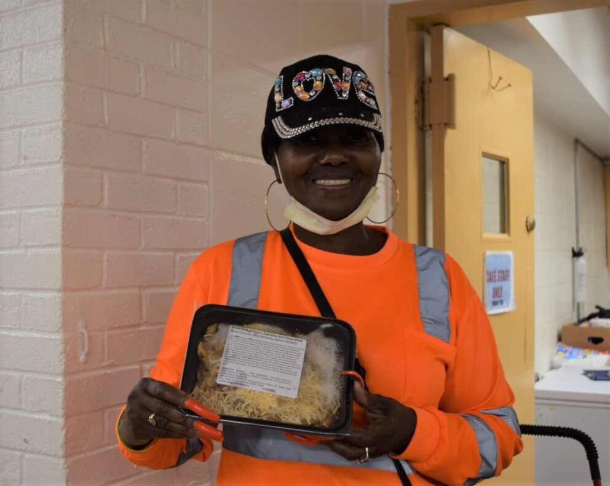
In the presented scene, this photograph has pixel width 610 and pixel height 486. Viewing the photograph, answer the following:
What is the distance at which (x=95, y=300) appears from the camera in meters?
1.36

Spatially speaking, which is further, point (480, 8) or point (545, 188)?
point (545, 188)

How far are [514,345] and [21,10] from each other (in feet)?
7.31

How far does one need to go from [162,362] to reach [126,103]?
1.98 ft

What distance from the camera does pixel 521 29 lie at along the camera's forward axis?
273 centimetres

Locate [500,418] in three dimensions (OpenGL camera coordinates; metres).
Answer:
(0.37, -0.33, -1.24)

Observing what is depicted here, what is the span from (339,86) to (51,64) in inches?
22.9

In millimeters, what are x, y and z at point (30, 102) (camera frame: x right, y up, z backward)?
(-564, 288, -1338)

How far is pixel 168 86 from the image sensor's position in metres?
1.55

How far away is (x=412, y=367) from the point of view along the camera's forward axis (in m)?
1.20

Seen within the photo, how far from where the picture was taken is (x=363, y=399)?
1.05 m

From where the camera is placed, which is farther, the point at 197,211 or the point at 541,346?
the point at 541,346

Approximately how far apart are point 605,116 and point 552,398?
2.09m

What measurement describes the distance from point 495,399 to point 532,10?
155 centimetres

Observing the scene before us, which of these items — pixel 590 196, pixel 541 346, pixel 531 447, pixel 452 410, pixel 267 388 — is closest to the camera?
pixel 267 388

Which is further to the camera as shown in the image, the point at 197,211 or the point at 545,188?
the point at 545,188

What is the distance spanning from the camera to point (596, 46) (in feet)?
12.9

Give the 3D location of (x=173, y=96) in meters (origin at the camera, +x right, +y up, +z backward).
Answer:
(-0.31, 0.35, -1.56)

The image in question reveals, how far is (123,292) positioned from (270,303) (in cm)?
38

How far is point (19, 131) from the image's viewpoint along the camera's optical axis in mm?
1362

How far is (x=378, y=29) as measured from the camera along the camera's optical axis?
2391 mm

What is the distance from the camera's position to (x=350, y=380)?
1075 millimetres

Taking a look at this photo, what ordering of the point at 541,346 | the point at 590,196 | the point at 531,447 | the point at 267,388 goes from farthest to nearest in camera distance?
the point at 590,196 → the point at 541,346 → the point at 531,447 → the point at 267,388
